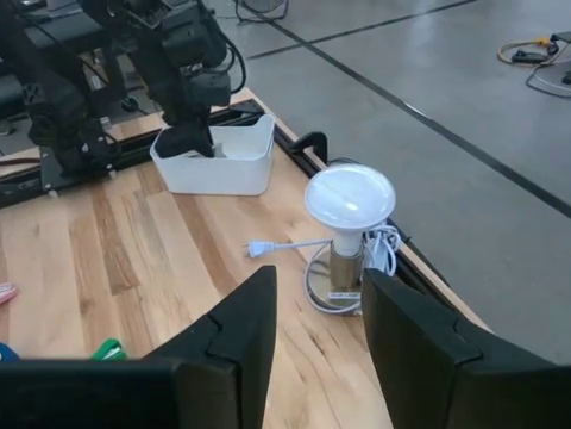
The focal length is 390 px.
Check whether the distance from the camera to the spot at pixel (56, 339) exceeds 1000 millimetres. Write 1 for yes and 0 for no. 0
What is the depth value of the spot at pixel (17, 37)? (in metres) 0.555 metres
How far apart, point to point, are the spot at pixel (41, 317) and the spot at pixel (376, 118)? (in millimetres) 2304 millimetres
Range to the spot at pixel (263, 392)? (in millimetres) 84 millimetres
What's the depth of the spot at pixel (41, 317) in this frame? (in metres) 0.513 metres
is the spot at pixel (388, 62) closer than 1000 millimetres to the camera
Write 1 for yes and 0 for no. 0
